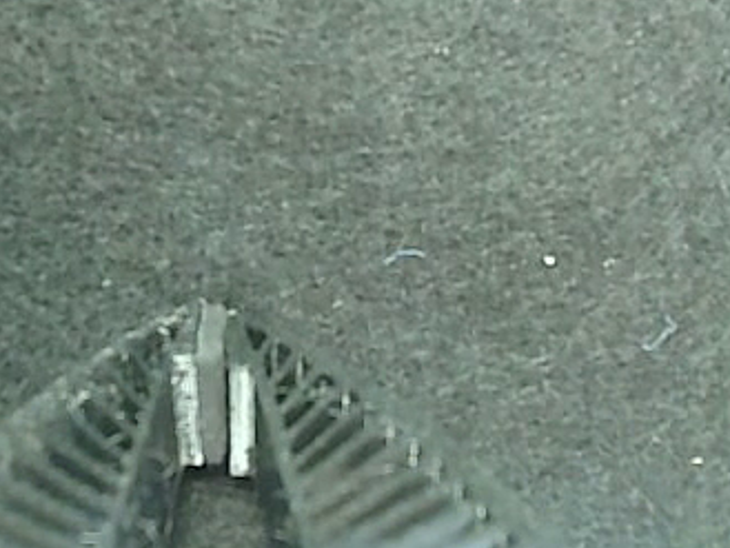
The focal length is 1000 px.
Tell me the distance between the spot at (209, 129) and the spot at (604, 529).
(A) 40 millimeters
(B) 70 millimeters
B
Find the depth of the spot at (3, 276).
(A) 112 millimeters
(B) 220 millimeters
A
Which is farther out, the spot at (675, 453) or the spot at (262, 342)?
(A) the spot at (262, 342)
(B) the spot at (675, 453)
B
what depth is the spot at (160, 163) at
(A) 116 millimeters
(B) 58 millimeters
A
